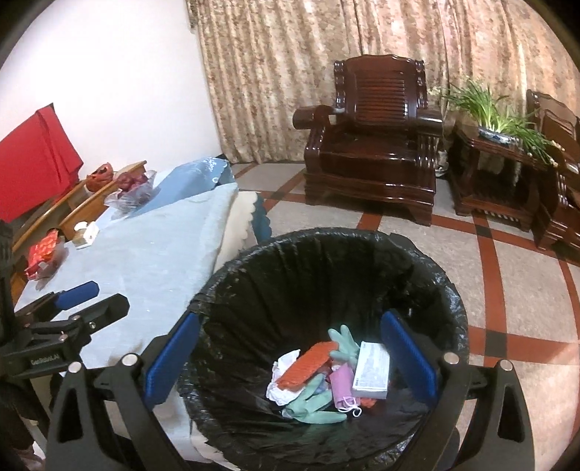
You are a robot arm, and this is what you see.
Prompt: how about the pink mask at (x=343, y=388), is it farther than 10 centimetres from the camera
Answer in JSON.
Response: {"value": true}

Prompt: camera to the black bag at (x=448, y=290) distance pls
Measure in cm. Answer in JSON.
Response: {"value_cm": 21.8}

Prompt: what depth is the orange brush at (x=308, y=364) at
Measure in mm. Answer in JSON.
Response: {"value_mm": 350}

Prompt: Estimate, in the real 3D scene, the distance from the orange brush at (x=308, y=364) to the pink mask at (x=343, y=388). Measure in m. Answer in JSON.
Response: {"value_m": 0.077}

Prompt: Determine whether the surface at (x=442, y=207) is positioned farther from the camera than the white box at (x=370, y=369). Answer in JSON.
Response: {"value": true}

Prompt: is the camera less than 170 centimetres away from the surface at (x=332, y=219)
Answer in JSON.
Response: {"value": true}

